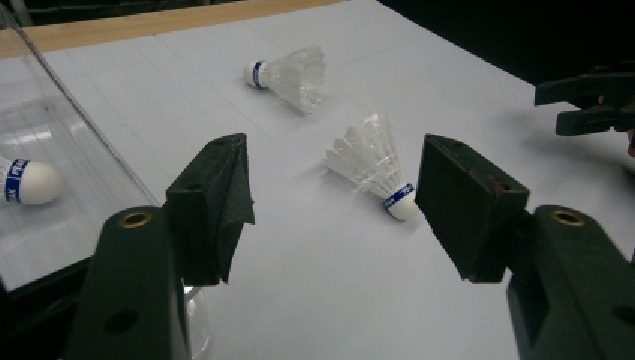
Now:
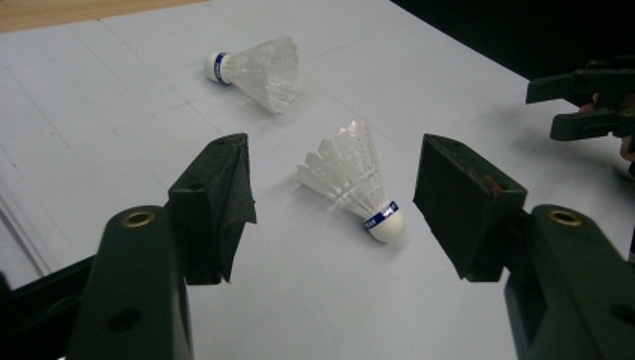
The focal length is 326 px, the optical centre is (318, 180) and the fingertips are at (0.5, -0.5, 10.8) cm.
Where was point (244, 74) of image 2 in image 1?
[279, 79]
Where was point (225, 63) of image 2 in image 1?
[262, 69]
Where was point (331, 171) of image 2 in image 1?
[356, 156]
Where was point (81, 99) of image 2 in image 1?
[143, 99]
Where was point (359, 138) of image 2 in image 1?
[380, 127]
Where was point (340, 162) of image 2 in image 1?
[364, 148]
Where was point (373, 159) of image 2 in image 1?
[392, 146]
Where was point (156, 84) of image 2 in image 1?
[203, 87]
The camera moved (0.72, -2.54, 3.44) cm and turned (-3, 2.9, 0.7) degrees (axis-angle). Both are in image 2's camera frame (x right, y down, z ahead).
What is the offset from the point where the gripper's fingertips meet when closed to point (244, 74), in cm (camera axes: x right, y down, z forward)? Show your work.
Match in image 1: (279, 79)
Lens distortion: small
With the camera's turn undone = (279, 79) rotated by (3, -2.9, -0.7) degrees = (260, 60)
Disparity in x = 260 - 244 = 16 px
Pixels from centre = 260 - 318 = -58 px
Depth = (focal length · move right - pixels from centre · move ahead) / disparity = (326 · 0.72 - (-58) · 3.44) / 16 = (234.72 - (-199.52)) / 16 = 434.24 / 16 = 27.1 cm
Right of the camera = (x - centre x) · depth / focal length = (244 - 318) · 27.1 / 326 = -6.2 cm
Down from the camera = (y - centre y) · depth / focal length = (74 - 180) · 27.1 / 326 = -8.8 cm
Offset = (right, down, depth) - fingertips = (-6.2, -8.8, 27.1) - (0.5, -0.5, 10.8) = (-6.7, -8.3, 16.3) cm
Would closing now pinch that exact spot? no
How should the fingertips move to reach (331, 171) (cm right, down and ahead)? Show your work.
Match in image 1: (356, 156)
Lens distortion: small
With the camera's turn undone = (356, 156) rotated by (3, -2.9, -0.7) degrees = (339, 139)
Disparity in y = 139 - 171 = -32 px
Pixels from centre = 139 - 180 = -41 px
Depth = (focal length · move down - pixels from centre · move ahead) / disparity = (326 · (-2.54) - (-41) · 3.44) / (-32) = (-828.04 - (-141.04)) / (-32) = -687 / (-32) = 21.5 cm
Right of the camera = (x - centre x) · depth / focal length = (331 - 318) · 21.5 / 326 = 0.9 cm
Down from the camera = (y - centre y) · depth / focal length = (171 - 180) · 21.5 / 326 = -0.6 cm
Offset = (right, down, depth) - fingertips = (0.9, -0.6, 21.5) - (0.5, -0.5, 10.8) = (0.4, -0.1, 10.7) cm
Would closing now pinch that exact spot? no
